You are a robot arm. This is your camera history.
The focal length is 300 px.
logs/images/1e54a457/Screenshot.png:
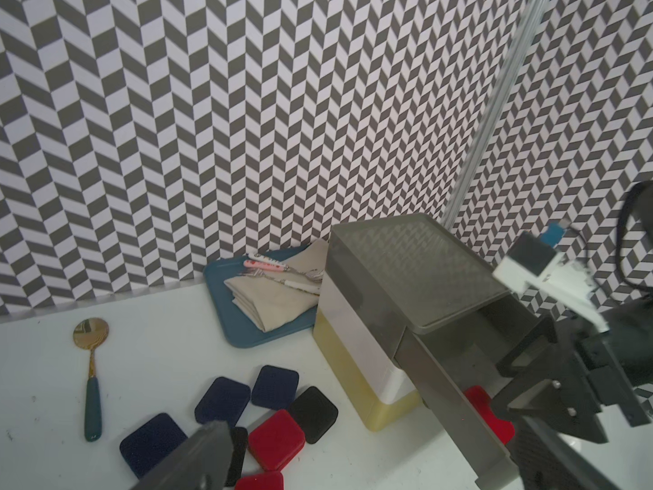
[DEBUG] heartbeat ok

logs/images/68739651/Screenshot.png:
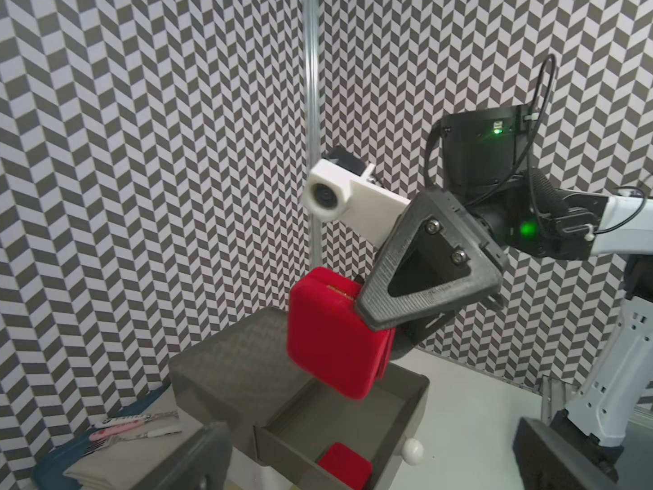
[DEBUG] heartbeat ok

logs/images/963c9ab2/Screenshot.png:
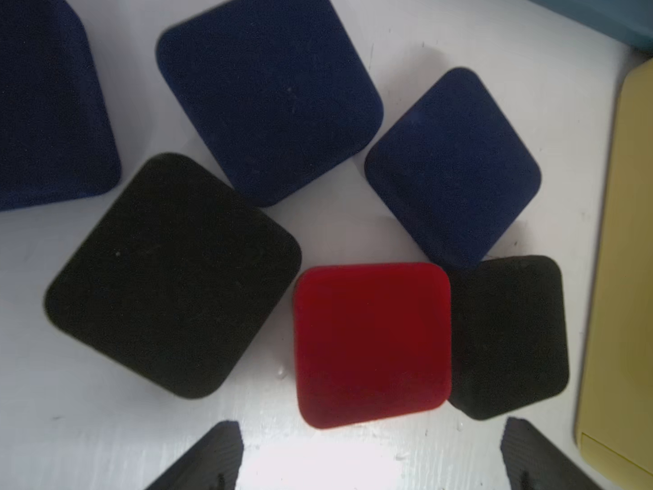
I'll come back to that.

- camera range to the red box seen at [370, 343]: 11.2 cm
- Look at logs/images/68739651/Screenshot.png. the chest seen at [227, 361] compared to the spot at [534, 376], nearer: the chest seen at [227, 361]
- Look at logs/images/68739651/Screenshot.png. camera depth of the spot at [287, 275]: 91.2 cm
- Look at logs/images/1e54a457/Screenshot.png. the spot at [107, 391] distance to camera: 43.3 cm
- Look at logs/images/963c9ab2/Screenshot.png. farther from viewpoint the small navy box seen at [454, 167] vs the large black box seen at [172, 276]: the small navy box
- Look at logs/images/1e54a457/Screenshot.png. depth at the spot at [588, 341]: 20.4 cm
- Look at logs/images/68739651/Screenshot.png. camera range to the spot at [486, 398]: 63.4 cm
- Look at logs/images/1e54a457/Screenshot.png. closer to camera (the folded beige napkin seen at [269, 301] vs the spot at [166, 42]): the spot at [166, 42]
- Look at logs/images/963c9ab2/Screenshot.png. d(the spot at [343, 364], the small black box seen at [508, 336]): 7.8 cm
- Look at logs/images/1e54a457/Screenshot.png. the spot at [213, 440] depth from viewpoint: 8.6 cm
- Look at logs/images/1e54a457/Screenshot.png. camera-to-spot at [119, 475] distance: 36.2 cm
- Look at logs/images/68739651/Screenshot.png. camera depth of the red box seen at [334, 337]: 14.7 cm
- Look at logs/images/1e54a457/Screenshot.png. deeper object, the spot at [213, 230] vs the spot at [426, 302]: the spot at [213, 230]
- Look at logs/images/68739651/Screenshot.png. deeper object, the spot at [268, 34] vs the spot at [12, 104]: the spot at [268, 34]
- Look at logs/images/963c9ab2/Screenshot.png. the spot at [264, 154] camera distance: 11.3 cm
